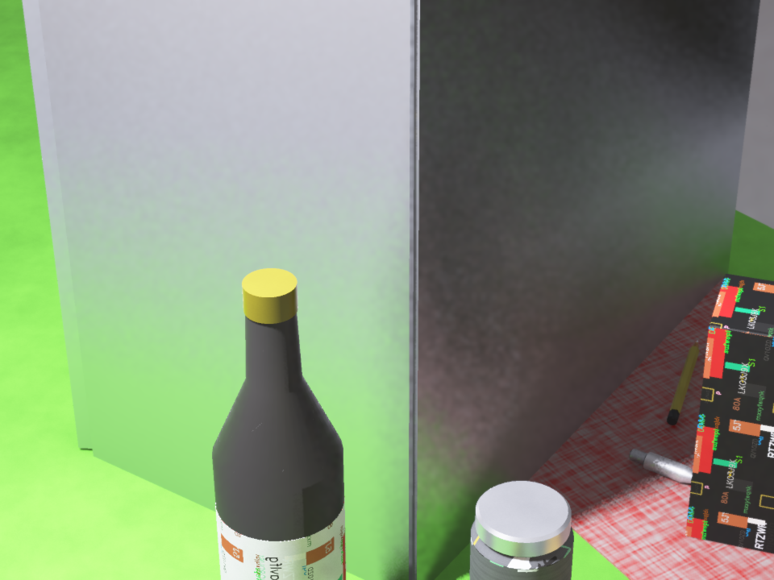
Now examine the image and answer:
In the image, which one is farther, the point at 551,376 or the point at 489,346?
the point at 551,376

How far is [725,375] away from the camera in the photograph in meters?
1.14

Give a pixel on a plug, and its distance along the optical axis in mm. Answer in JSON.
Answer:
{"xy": [662, 466], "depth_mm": 1268}

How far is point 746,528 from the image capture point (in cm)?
119.6

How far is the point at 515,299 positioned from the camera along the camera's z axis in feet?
3.79

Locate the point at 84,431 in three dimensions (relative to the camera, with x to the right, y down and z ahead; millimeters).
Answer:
(-227, 106, 1295)

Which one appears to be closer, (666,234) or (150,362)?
(150,362)

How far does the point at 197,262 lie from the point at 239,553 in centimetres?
21.7

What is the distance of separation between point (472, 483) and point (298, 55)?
0.35m

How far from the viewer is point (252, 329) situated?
944 millimetres

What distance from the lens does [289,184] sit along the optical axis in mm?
1051

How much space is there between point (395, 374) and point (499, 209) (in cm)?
12.5

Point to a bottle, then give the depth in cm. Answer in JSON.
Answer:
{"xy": [277, 454], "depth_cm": 96.6}

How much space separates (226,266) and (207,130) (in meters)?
0.10

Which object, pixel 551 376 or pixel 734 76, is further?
pixel 734 76

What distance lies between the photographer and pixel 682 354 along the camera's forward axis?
55.46 inches

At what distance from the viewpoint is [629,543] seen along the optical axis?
3.974 feet

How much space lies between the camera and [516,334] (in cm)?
117.5

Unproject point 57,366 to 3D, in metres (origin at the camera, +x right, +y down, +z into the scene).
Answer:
(-0.267, 0.062, 1.401)
